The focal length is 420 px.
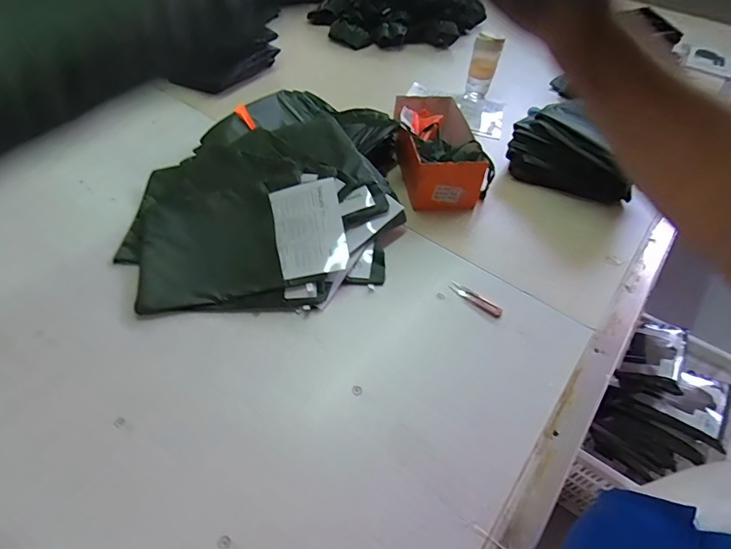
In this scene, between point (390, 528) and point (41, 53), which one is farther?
point (41, 53)

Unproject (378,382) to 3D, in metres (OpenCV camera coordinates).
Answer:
(0.020, 0.168, 0.655)

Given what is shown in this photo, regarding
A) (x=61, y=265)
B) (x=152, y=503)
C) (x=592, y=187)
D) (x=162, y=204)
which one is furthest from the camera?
(x=592, y=187)

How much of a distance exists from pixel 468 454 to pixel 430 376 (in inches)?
5.07

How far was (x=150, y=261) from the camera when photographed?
76.7 centimetres

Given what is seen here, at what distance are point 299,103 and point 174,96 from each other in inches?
14.82

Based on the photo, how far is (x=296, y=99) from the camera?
1119 mm

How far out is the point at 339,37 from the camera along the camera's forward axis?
1.586 meters

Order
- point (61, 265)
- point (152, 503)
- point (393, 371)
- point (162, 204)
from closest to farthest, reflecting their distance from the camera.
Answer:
point (152, 503)
point (393, 371)
point (61, 265)
point (162, 204)

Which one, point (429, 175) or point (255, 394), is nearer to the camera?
point (255, 394)

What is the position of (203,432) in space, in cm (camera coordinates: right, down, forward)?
(-22.1, 21.5, 57.3)

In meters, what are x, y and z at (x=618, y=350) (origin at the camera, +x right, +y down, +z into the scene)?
(0.447, 0.134, 0.741)

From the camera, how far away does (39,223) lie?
32.81 inches

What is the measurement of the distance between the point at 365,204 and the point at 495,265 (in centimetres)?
36.0

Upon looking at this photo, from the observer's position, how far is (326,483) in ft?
1.807

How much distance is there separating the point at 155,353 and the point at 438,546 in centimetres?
48.4

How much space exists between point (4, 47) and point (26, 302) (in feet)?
2.375

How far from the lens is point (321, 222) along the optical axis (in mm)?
782

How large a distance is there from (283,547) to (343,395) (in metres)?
0.204

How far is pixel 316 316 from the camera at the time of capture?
71.9 centimetres

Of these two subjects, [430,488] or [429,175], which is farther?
[429,175]

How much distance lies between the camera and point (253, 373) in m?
0.631

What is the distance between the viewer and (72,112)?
1.168 m
